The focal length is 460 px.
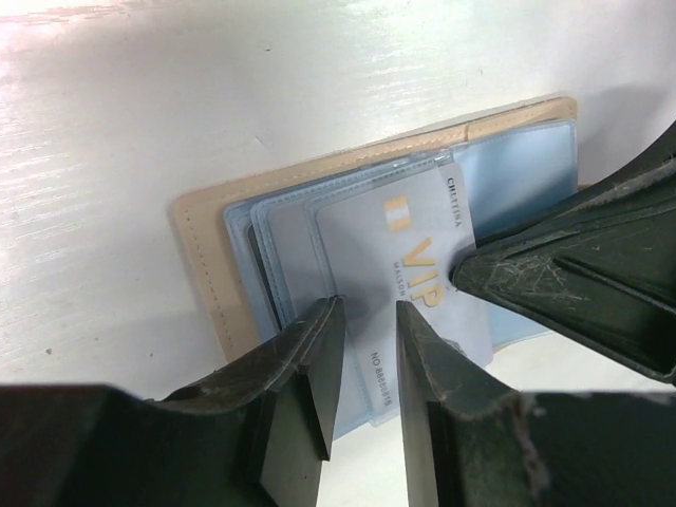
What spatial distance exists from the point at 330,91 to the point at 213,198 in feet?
0.15

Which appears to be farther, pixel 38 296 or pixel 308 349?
pixel 38 296

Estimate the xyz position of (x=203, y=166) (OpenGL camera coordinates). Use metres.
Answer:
(-0.037, 0.024, -0.131)

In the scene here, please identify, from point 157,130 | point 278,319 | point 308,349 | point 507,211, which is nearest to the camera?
point 308,349

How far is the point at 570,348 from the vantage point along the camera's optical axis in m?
0.24

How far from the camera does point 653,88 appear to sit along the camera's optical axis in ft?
0.65

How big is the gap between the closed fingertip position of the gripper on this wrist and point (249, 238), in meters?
0.04

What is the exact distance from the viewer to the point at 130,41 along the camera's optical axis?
0.375ft

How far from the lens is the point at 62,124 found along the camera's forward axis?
11.5 cm

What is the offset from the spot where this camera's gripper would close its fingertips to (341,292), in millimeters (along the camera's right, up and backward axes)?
(-8, 6, -2)

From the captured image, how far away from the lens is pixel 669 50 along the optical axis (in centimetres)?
19.3

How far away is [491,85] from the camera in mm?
161

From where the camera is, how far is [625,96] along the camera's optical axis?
191 mm

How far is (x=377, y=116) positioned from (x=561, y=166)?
0.261 ft

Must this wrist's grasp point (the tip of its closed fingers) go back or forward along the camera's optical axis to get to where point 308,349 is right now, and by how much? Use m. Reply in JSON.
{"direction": "back", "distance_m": 0.051}

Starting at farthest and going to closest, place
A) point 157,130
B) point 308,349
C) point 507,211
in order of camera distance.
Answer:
point 507,211 > point 157,130 > point 308,349

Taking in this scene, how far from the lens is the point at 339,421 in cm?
16.7

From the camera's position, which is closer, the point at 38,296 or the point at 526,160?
the point at 38,296

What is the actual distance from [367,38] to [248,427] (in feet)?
0.40

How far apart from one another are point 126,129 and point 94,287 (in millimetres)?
43

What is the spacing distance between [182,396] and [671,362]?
0.15 m

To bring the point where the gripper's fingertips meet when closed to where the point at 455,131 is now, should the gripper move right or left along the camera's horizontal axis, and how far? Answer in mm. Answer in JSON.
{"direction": "right", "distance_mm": 33}

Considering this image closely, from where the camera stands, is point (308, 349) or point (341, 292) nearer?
point (308, 349)

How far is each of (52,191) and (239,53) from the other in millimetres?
58

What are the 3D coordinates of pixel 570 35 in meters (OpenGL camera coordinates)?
(0.089, 0.084, -0.168)

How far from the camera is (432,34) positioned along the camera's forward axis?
14.5 centimetres

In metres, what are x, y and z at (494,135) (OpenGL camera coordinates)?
(0.057, 0.043, -0.163)
